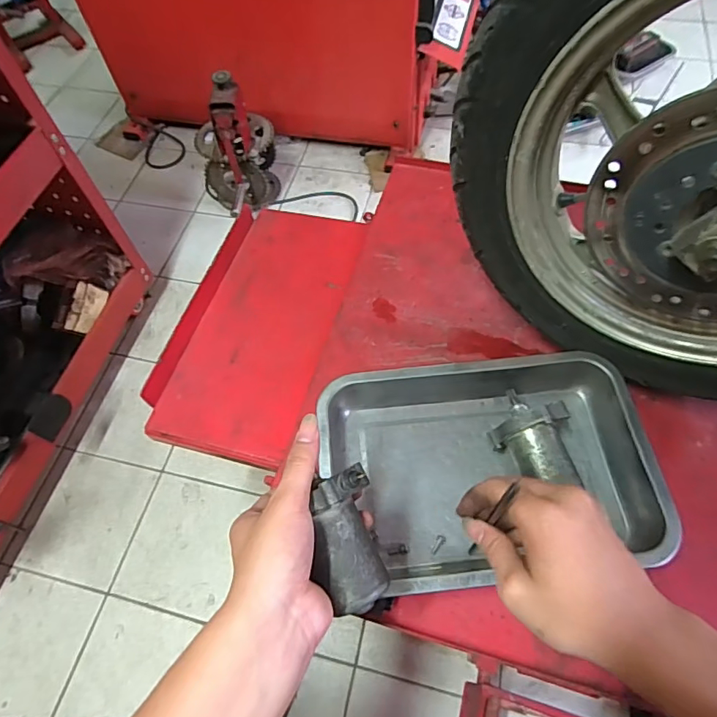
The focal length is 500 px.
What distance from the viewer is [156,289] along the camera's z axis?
3.517ft

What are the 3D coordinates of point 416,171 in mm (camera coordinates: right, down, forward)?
(83, -269, 710)

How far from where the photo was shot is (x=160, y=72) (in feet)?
3.996

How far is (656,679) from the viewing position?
0.843ft

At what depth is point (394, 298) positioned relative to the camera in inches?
24.33

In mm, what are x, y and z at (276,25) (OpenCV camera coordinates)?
(-202, -822, 1222)

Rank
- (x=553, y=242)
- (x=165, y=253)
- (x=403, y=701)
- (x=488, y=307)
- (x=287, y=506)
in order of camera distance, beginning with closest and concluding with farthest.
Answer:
(x=287, y=506), (x=553, y=242), (x=488, y=307), (x=403, y=701), (x=165, y=253)

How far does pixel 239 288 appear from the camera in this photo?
0.638m

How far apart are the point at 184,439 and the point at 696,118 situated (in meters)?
0.537

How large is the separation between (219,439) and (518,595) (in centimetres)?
36.0

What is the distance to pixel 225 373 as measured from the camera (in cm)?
59.2

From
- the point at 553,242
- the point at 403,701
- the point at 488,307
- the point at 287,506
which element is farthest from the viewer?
the point at 403,701

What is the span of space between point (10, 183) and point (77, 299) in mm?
231

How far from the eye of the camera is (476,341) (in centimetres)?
57.8

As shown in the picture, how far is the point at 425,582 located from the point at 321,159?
1.079 metres

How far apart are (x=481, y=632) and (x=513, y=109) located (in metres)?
0.432

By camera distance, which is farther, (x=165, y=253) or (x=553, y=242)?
(x=165, y=253)

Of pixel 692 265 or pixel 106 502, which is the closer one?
pixel 692 265

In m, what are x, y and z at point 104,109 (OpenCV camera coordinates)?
(-0.701, -0.687, 1.368)

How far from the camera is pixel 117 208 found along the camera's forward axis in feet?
3.903

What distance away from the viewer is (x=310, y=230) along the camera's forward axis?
688mm

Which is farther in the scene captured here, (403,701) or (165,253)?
(165,253)

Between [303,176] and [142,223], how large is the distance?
0.398 metres
